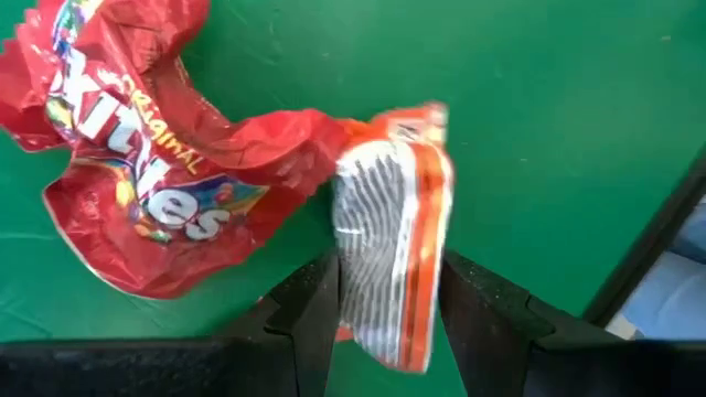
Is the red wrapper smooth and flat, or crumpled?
The red wrapper is crumpled.
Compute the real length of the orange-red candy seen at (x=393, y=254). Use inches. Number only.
2.7
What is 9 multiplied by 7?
63
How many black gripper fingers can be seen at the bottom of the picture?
There are two black gripper fingers.
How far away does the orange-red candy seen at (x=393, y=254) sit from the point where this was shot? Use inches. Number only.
3.6
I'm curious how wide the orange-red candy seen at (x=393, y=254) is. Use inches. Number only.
1.2
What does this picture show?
It shows a crumpled red Skittles wrapper and a striped orange, white and grey piece of packaging on a green surface, with a black gripper at the bottom.
